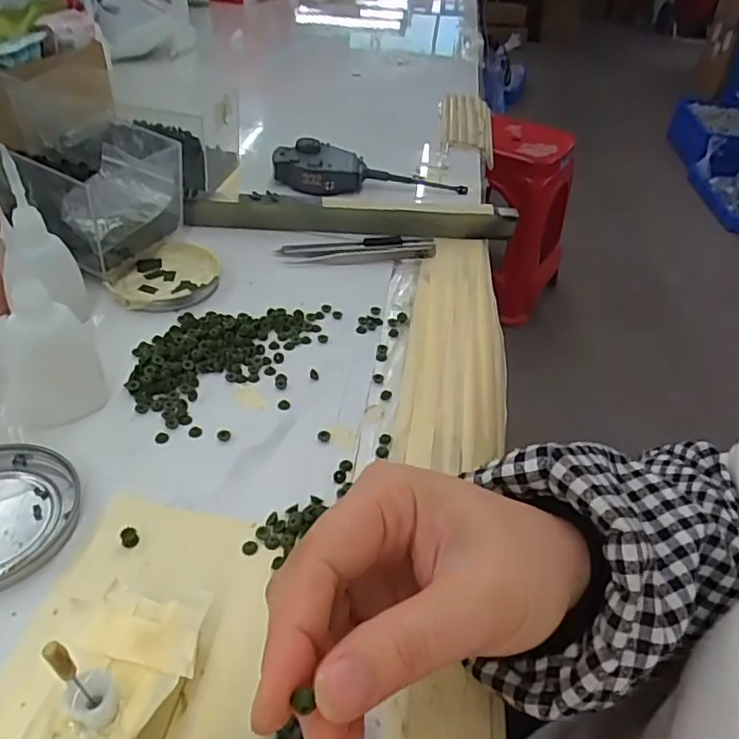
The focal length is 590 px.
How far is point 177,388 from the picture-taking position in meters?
0.353

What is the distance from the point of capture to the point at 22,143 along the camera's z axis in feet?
1.695

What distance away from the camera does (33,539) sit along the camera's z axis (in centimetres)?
27.5

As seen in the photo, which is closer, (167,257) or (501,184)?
(167,257)

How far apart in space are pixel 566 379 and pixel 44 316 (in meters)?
1.498

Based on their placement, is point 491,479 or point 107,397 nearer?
point 491,479

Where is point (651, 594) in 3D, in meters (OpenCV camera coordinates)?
(0.103, 0.082, 0.216)

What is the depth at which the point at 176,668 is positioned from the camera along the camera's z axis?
20.8 centimetres

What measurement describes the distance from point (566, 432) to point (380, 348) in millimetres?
1421

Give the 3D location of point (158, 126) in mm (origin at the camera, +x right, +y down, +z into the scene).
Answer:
(-209, -240, 588)

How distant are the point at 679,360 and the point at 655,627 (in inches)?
64.42

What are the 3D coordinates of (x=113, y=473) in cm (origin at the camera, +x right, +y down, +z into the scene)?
(-13.2, 5.4, 30.7)

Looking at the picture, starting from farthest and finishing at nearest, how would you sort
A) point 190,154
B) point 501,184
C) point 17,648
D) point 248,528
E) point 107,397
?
point 501,184 > point 190,154 > point 107,397 > point 248,528 > point 17,648

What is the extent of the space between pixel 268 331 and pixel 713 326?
1668 millimetres

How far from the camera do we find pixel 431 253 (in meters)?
0.488

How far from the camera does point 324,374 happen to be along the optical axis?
37.9 cm

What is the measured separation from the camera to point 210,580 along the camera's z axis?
270 millimetres

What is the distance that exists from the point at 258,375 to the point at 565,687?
24.0 cm

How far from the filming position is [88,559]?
10.60 inches

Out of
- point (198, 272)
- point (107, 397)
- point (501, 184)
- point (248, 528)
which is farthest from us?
point (501, 184)

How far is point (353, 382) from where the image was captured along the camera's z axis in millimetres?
377

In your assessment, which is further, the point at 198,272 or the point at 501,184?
the point at 501,184

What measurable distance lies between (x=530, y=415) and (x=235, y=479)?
1.452 m
